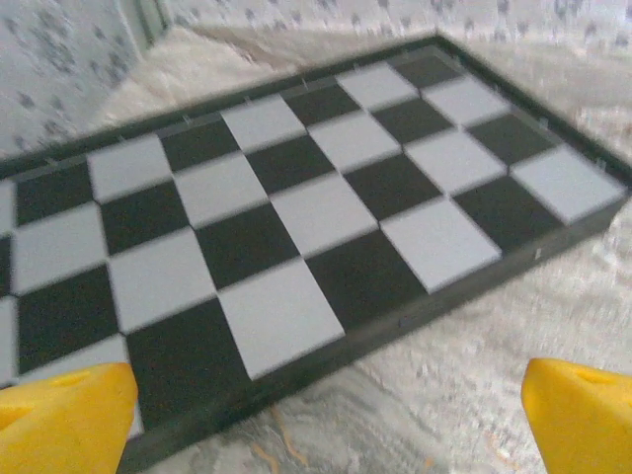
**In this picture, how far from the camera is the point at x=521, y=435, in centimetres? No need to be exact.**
16 cm.

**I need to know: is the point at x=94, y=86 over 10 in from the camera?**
Yes.

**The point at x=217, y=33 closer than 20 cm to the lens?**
No.

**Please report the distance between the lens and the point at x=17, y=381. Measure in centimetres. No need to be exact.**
14 cm.

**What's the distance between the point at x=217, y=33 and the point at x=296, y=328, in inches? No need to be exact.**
14 in.

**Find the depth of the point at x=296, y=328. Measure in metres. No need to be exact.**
0.15 m.

